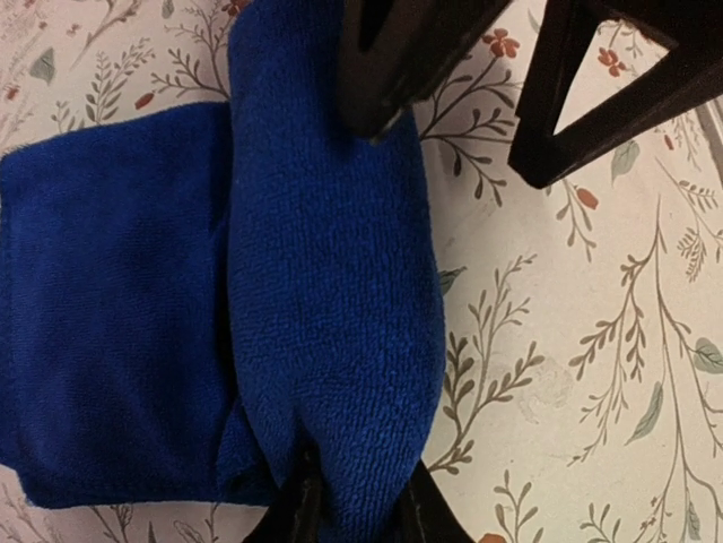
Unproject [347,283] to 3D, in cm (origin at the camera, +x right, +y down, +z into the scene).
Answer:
(-0.2, 0.3, 7.6)

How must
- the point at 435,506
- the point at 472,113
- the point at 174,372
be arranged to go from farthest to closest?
the point at 472,113
the point at 174,372
the point at 435,506

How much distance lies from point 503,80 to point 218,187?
0.391ft

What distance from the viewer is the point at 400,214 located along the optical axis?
79mm

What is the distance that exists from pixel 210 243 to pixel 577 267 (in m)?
0.126

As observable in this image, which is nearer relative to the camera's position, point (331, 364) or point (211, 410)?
point (331, 364)

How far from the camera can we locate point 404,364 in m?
0.073

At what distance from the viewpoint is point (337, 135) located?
0.080 metres

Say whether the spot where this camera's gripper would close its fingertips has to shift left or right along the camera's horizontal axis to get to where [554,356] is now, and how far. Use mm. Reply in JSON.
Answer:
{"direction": "right", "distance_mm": 67}

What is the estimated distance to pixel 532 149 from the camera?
9.9 centimetres

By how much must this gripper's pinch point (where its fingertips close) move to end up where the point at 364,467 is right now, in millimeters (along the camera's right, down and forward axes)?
(1, -12, -24)

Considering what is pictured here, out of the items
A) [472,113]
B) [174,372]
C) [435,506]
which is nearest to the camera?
[435,506]

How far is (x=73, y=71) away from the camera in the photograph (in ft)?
0.458

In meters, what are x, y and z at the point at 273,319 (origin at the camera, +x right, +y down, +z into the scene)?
(-0.018, 0.011, 0.079)

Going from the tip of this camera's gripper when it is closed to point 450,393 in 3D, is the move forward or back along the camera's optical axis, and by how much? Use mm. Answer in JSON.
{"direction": "forward", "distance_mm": 23}

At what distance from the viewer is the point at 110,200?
0.114 meters

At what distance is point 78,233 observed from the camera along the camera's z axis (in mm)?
113

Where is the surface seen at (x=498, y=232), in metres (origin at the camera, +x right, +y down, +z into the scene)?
(0.049, -0.012, 0.127)

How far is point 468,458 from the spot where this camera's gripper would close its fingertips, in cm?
4.2

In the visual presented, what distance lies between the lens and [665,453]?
11.2cm

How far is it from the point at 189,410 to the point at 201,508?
0.041m

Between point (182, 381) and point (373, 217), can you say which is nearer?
point (373, 217)

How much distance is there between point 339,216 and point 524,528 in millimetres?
125

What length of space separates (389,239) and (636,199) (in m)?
0.126

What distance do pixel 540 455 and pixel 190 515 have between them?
124 mm

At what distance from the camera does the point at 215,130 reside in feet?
0.393

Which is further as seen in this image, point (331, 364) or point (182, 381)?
point (182, 381)
